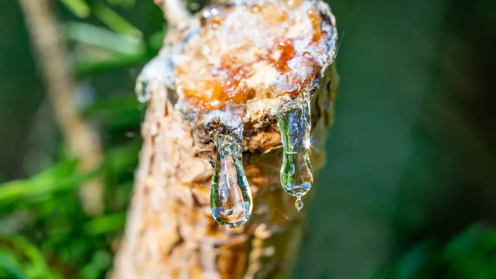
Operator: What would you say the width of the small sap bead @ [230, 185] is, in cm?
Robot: ~0.7 cm
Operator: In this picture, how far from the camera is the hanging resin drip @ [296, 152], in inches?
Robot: ~3.8 in
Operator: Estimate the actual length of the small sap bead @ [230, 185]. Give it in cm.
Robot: ~1.7 cm
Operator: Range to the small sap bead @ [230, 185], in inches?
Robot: ~3.9 in
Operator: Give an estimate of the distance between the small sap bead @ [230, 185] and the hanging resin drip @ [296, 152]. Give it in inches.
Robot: ~0.5 in
